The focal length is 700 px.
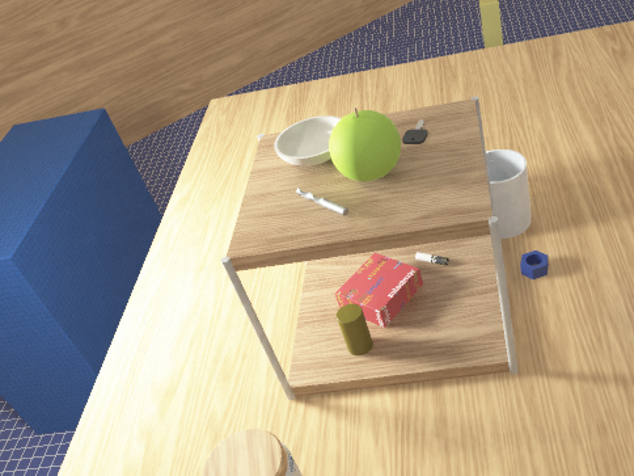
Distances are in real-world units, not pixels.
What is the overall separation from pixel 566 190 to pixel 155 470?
0.645 meters

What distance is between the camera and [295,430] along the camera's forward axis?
0.778 m

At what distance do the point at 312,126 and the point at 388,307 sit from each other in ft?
0.750

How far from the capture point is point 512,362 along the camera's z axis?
73.9 cm

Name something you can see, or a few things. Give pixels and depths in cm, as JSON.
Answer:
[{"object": "cylinder", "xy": [354, 329], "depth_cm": 78.5}, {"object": "box", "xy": [380, 287], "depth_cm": 84.8}]

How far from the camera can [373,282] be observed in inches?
33.81

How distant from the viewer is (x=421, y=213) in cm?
65.9

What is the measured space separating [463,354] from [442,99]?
614 millimetres

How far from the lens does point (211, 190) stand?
1214mm

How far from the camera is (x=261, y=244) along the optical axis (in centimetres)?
68.9

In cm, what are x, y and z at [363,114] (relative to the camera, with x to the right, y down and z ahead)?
(4.6, -12.1, 69.3)

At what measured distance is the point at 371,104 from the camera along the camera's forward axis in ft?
4.270

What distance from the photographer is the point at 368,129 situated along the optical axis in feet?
2.228

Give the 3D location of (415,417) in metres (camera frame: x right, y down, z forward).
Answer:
(0.106, 0.194, 0.746)
